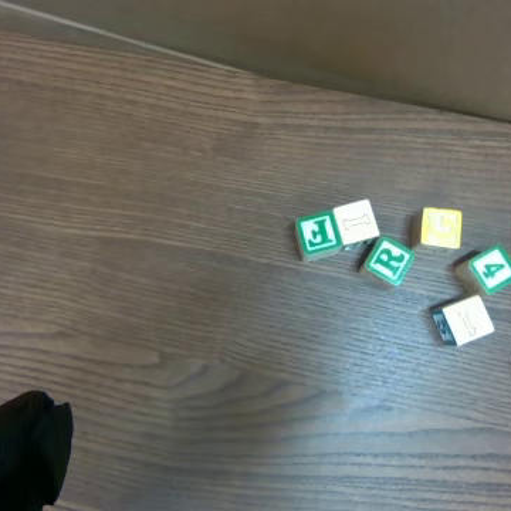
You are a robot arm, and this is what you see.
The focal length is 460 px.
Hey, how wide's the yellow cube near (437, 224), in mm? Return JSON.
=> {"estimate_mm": 35}
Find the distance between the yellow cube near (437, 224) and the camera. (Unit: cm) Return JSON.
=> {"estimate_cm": 35.6}
